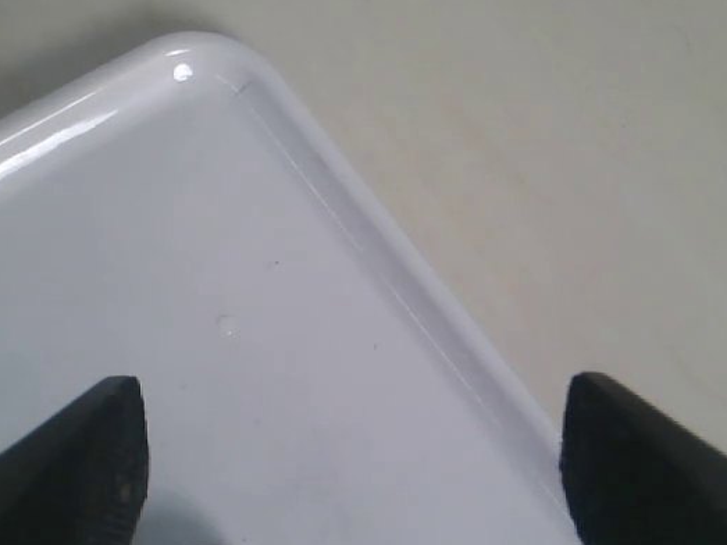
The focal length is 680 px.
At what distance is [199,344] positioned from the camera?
21.5 cm

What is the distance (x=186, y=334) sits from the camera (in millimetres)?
214

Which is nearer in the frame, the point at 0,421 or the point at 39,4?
the point at 0,421

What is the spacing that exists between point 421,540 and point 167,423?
0.284ft

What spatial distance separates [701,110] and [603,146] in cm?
5.3

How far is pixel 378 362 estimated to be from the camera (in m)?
0.228

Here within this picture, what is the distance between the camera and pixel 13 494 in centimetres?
8.1

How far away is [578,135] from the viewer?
0.273 m

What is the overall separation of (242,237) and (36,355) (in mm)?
70

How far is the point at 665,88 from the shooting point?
0.290 meters

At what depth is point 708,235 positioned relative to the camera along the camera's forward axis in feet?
0.915

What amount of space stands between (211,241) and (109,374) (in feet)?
0.168

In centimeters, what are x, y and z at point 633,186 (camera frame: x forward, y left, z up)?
(27.4, -10.7, 3.4)

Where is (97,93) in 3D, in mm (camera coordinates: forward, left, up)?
(219, 86, 58)

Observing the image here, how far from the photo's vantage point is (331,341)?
226 mm

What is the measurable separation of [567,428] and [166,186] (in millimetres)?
152

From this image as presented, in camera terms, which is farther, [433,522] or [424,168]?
[424,168]

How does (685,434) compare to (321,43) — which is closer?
(685,434)

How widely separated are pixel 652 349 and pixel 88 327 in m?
0.197

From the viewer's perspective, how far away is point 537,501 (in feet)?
0.762

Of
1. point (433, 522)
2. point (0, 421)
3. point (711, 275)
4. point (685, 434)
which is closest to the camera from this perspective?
point (685, 434)

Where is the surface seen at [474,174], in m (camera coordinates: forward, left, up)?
(0.256, -0.042, 0.037)

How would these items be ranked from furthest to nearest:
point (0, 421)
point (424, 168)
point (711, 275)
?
point (711, 275), point (424, 168), point (0, 421)
